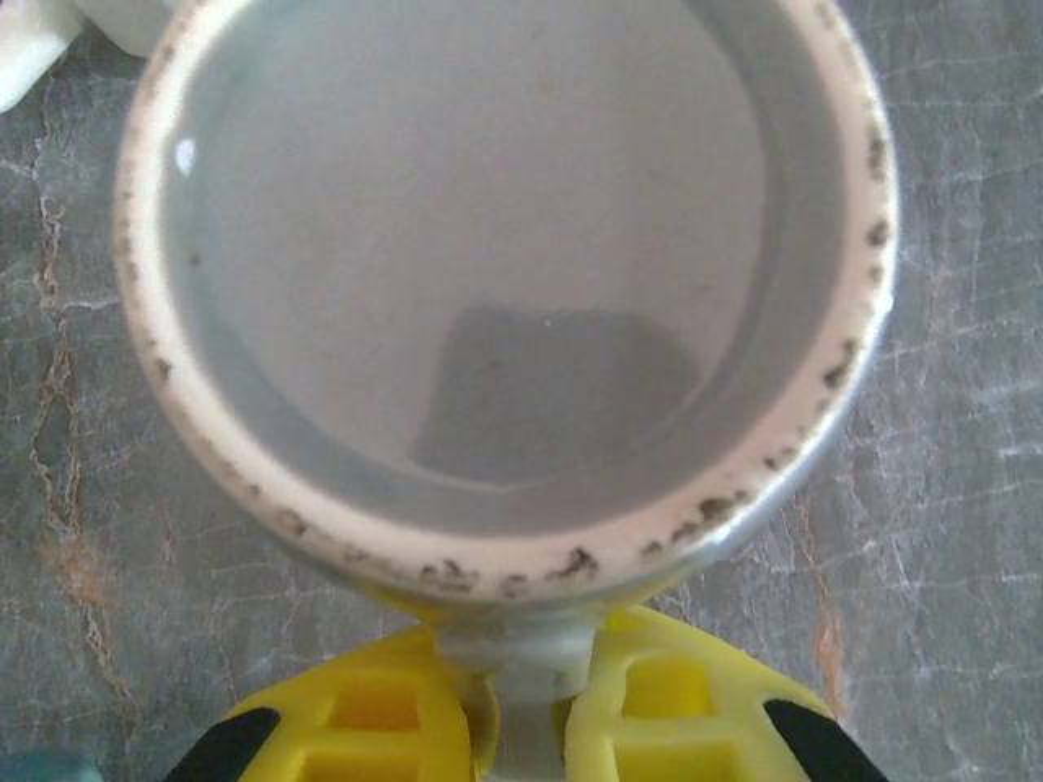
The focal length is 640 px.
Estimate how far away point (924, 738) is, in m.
0.135
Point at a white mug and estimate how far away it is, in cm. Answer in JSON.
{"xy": [506, 289], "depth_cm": 5.6}
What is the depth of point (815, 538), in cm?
13.9
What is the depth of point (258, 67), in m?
0.051
